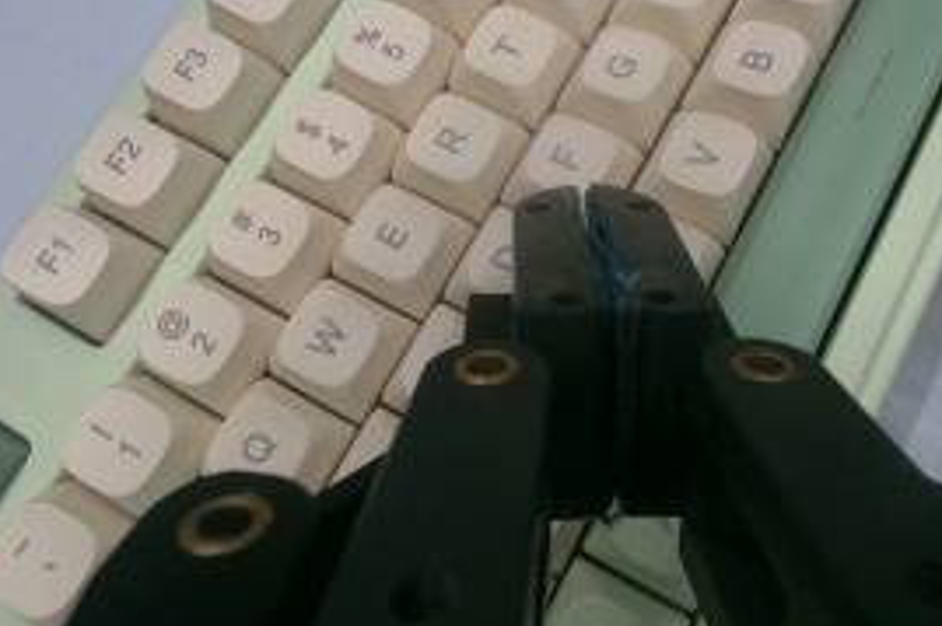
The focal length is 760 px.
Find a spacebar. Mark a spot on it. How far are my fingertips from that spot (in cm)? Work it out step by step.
Where the fingertips would meet: pixel (577, 268), depth ≈ 10.8 cm
Spacebar: pixel (786, 274), depth ≈ 11.1 cm
Forward = object depth - fingertip depth = 11.1 - 10.8 = 0.3 cm
Right of the fingertips ≈ 3.1 cm
Down from the fingertips ≈ 0.1 cm
Total distance = √(forward² + right² + down²) = √(0.3² + 3.1² + 0.1²) = 3.1 cm
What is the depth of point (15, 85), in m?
0.185
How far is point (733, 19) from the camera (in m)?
0.127
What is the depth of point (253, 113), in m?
0.131
